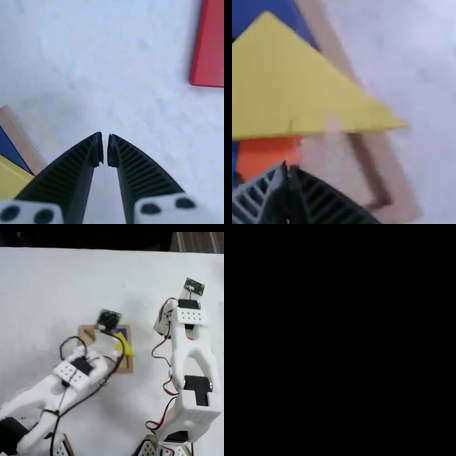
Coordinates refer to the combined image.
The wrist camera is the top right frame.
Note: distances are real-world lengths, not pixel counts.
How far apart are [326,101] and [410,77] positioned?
40mm

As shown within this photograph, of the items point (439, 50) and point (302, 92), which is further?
point (439, 50)

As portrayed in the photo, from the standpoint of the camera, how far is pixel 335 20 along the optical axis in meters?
0.163

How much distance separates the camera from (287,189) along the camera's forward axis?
0.113m

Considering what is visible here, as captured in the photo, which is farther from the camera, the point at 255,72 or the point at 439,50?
the point at 439,50

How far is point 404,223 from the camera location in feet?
0.513

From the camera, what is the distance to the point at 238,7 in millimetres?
149

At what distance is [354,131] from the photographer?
151 mm

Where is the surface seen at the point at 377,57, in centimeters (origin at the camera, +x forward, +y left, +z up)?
(16.5, -1.3, 2.2)

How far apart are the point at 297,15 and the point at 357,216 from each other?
86 millimetres

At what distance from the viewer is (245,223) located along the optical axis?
0.320ft

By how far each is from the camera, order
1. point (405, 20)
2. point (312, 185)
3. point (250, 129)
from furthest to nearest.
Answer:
1. point (405, 20)
2. point (250, 129)
3. point (312, 185)

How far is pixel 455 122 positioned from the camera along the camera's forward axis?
0.558 feet

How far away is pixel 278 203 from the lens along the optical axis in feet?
0.365

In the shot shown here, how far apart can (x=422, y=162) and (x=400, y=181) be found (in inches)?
0.54

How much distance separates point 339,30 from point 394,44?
0.075 ft

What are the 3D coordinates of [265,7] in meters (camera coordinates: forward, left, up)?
(0.152, 0.029, 0.039)

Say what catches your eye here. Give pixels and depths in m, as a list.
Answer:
- yellow triangle [270,87]: 0.142 m
